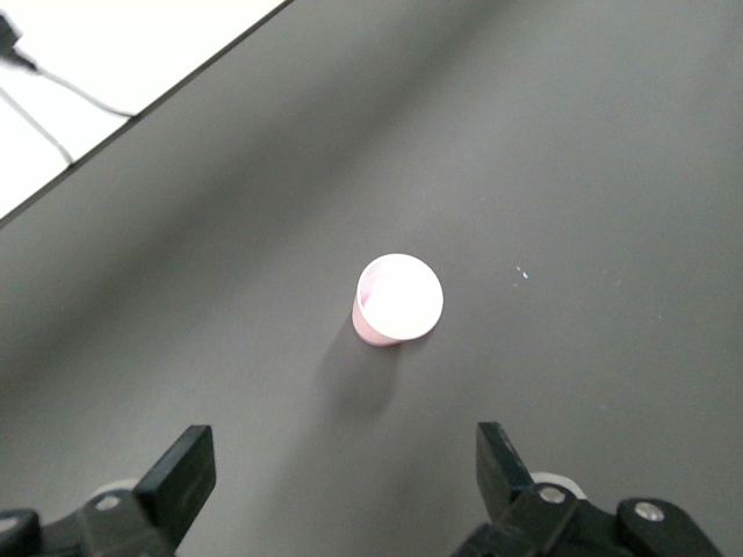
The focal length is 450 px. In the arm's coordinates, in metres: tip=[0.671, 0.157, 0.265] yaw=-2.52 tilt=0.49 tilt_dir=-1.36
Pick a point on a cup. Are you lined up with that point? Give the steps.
Cup: at (398, 304)
Spot straight below the gripper: (305, 452)
Gap right in the image ≈ 0.082 m
Gap up in the image ≈ 0.133 m
Image right, in the arm's axes = (cos(yaw), sin(yaw)) = (cos(-2.52), sin(-2.52)) = (-0.813, -0.582)
Image up, in the arm's axes = (-sin(yaw), cos(yaw)) = (0.582, -0.813)
Move = gap right × image right + gap up × image up = 0.082 × (-0.813, -0.582) + 0.133 × (0.582, -0.813) = (0.011, -0.156) m
Target = tip + move = (0.671, 0.157) + (0.011, -0.156) = (0.682, 0.001) m
Length of the move = √(0.011² + (-0.156)²) = 0.156 m
Lined up (within 0.02 m)? 0.156 ≥ 0.02, so no
